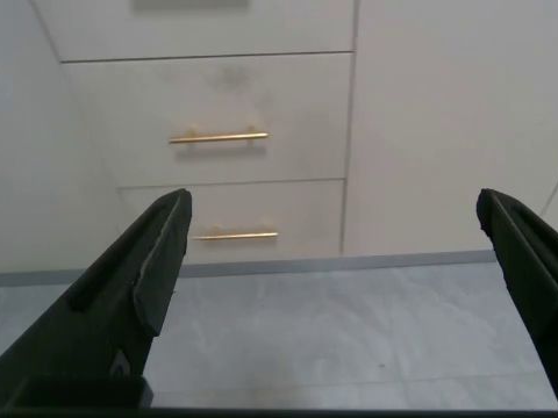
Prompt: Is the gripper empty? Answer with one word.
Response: Yes

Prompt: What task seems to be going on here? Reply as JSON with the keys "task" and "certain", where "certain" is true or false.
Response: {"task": "possibly approaching the cabinet to open a drawer", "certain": false}

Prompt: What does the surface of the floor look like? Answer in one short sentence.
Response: The floor is grey with faint, uneven mottling and thin lines between tiles.

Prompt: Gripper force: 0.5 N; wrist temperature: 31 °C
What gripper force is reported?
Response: 0.5 N

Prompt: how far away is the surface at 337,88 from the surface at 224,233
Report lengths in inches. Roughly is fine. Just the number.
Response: 15

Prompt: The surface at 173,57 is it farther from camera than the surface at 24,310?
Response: No.

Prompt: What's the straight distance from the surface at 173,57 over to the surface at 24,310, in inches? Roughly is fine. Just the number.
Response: 25

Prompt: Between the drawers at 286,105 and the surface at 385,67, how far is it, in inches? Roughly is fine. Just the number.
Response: 6

